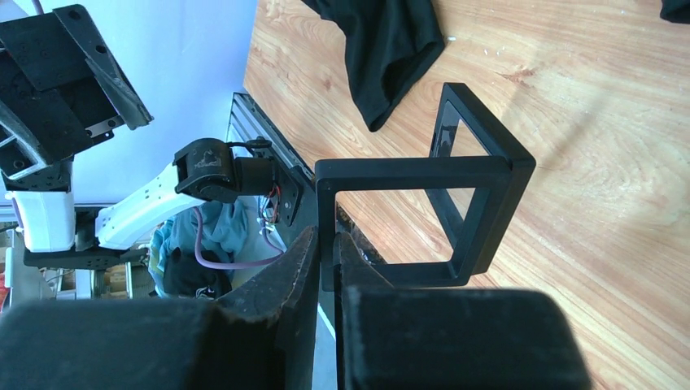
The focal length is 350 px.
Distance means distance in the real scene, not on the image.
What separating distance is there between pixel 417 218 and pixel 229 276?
1.863ft

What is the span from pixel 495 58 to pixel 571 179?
102mm

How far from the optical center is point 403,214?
335 millimetres

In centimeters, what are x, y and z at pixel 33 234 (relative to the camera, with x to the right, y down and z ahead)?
(-42.0, 5.7, 47.1)

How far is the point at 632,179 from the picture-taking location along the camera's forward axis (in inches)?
7.31

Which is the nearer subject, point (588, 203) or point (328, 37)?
point (588, 203)

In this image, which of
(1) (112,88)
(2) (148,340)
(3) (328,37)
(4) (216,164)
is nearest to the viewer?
(2) (148,340)

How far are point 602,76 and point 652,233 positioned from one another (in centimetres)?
9.0

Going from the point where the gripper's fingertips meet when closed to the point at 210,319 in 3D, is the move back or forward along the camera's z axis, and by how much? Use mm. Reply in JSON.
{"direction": "back", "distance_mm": 114}

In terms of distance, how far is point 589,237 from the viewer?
203mm

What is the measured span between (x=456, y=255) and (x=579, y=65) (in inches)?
5.79

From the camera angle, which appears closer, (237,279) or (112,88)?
(112,88)

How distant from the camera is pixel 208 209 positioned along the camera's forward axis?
713 millimetres

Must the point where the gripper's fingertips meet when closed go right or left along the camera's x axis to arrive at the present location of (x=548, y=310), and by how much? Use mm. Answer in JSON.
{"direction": "right", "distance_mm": 27}

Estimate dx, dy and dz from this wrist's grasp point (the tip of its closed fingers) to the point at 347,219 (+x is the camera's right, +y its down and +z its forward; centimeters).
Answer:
(1.3, 1.4, 26.8)

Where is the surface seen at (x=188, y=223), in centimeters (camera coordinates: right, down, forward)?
(-33.0, 6.7, 75.1)

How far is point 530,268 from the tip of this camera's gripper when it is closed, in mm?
159

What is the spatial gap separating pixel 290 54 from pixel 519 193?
1.630 feet

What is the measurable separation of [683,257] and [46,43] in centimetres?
40.0

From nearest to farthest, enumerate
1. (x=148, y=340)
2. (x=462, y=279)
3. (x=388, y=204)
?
(x=148, y=340)
(x=462, y=279)
(x=388, y=204)

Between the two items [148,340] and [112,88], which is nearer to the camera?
[148,340]

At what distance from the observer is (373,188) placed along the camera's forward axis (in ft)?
0.397

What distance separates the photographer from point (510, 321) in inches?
1.29

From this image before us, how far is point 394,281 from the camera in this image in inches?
6.32

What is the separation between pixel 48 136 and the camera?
0.757 ft

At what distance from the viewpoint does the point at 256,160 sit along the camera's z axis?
55.0 cm

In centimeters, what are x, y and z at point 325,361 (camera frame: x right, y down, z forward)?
(-0.3, 2.8, 5.7)
